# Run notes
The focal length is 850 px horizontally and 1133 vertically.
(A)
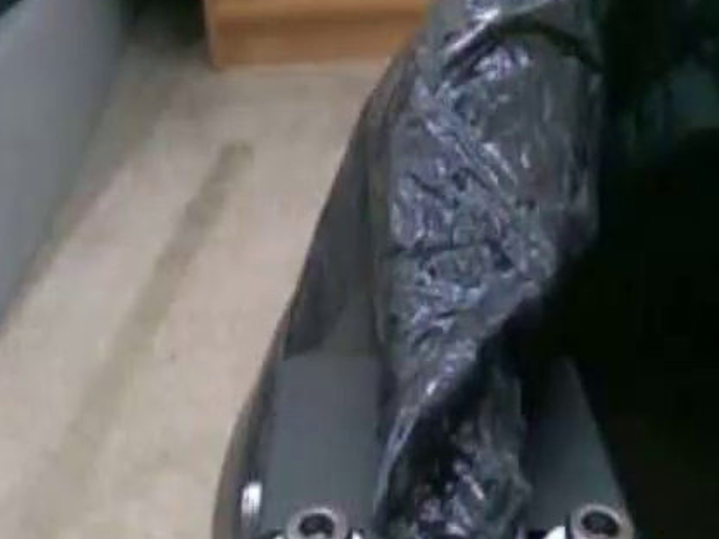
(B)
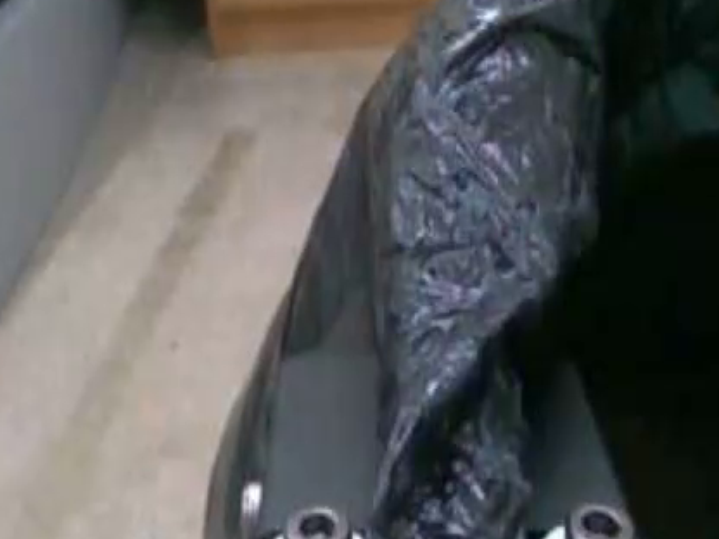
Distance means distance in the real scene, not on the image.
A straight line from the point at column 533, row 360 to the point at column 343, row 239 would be 4 centimeters long.
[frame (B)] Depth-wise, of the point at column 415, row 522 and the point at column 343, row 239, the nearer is the point at column 415, row 522.
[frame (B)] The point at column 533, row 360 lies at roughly 11 centimeters from the camera.
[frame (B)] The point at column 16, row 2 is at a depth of 90 centimeters.
